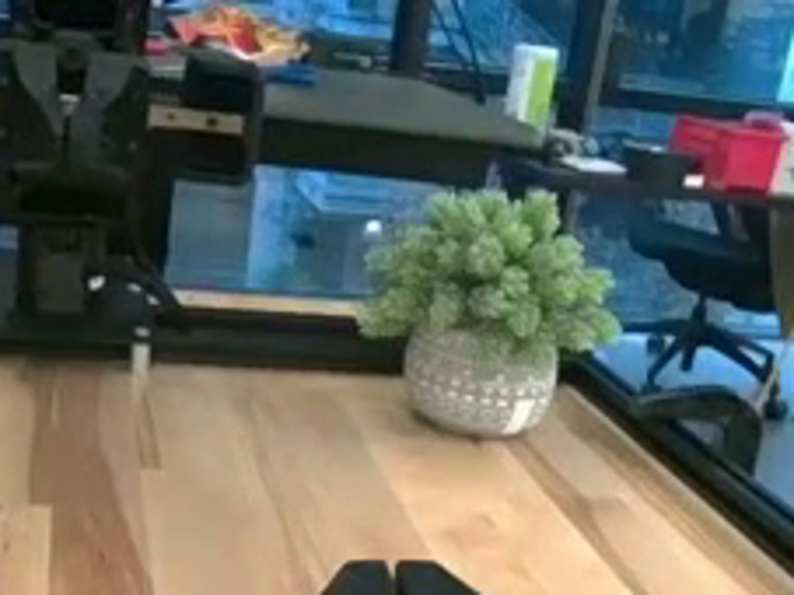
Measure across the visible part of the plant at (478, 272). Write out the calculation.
Real span ~ 14.0 cm
Endpoints: (368, 265), (609, 281)
Span in the image = sqrt((609 - 368)**2 + (281 - 265)**2) = 242 px
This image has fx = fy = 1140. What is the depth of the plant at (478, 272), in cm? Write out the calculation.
Distance = focal length * real span / span in the image = 1140 * 14.0 / 242 = 66.0 cm
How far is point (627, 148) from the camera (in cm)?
240.1
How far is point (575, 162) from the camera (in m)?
2.296
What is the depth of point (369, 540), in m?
0.540
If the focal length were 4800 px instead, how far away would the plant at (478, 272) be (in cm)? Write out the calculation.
Distance = focal length * real span / span in the image = 4800 * 14.0 / 242 = 277.7 cm
